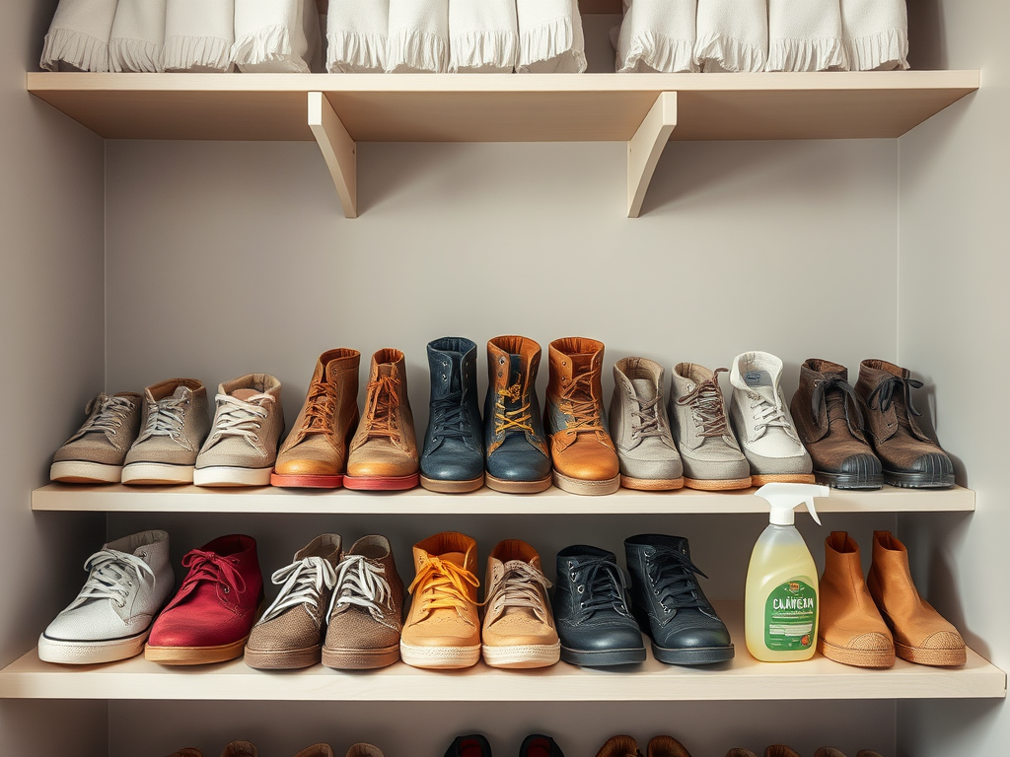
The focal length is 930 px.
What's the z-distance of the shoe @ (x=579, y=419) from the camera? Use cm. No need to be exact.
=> Roughly 133 centimeters
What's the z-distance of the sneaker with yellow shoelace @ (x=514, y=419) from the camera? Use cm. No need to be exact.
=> Roughly 132 centimeters
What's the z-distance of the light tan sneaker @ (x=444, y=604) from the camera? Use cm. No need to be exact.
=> Roughly 125 centimeters
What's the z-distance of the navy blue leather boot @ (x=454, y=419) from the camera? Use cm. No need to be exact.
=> Roughly 132 centimeters
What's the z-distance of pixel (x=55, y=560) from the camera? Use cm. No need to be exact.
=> Roughly 134 centimeters
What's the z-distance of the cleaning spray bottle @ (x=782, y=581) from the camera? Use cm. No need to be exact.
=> Roughly 122 centimeters
